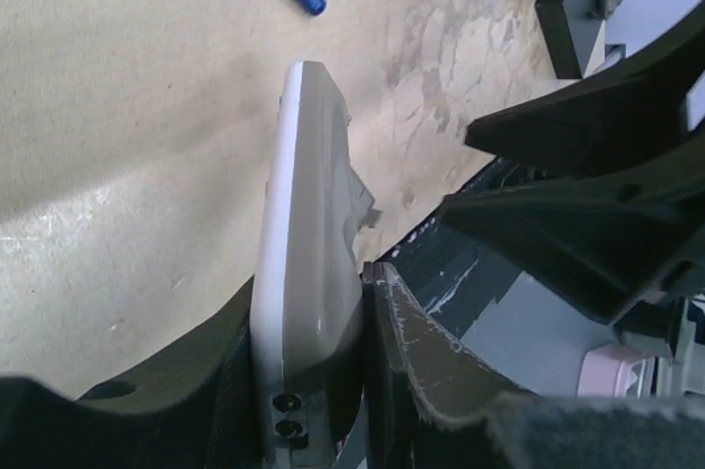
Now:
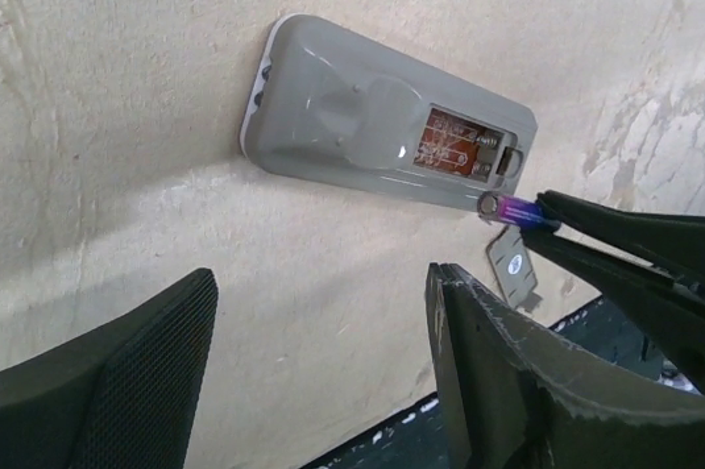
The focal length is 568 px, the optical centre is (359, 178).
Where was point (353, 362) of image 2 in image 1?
[202, 313]
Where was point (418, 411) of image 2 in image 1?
hidden
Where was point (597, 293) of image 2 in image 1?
[440, 199]
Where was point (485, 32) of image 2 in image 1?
out of view
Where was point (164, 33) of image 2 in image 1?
out of view
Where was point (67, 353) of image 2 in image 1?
on the gripper
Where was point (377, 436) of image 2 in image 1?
hidden
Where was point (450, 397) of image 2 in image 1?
moved
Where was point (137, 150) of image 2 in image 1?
out of view
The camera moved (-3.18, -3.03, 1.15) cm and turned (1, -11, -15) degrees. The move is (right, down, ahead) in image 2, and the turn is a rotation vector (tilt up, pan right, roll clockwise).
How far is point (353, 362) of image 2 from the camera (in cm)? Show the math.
Match in image 1: (202, 313)
Lens distortion: small
Without the rotation = (202, 313) rotated by (-1, 11, 15) degrees = (284, 288)
Parallax in y = 288 - 362 = -74 px
Pixels from centre = 288 - 178 = 110 px
Depth = (focal length * move down - pixels from centre * move ahead) / parallax = (568 * (-3.03) - 110 * 1.15) / (-74) = (-1721.04 - 126.5) / (-74) = -1847.54 / (-74) = 25.0 cm
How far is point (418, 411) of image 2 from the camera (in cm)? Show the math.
Match in image 1: hidden, so can't triangulate
Depth ≈ 28.5 cm
